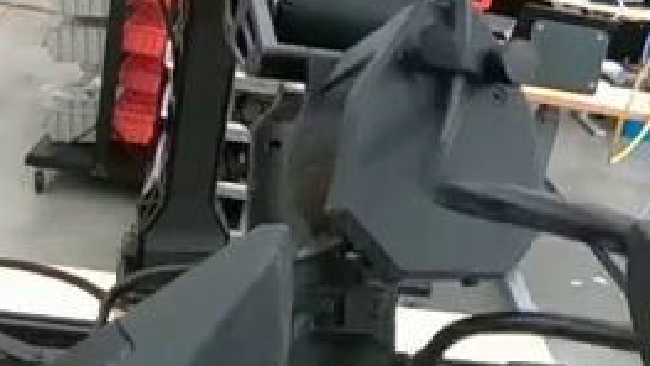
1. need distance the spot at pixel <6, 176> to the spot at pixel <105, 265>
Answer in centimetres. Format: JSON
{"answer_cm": 66.0}
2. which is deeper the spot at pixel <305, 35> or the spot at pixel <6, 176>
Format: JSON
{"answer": "spot at pixel <6, 176>"}
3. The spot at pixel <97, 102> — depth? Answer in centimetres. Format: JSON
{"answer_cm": 279.4}
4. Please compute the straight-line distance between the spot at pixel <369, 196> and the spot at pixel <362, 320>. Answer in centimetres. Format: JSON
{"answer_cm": 7.5}
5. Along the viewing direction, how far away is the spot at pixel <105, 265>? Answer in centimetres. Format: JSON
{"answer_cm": 236.4}
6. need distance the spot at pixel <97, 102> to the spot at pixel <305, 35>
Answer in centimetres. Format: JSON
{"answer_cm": 263.2}
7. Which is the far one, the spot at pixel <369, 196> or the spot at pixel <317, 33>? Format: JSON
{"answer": "spot at pixel <317, 33>"}
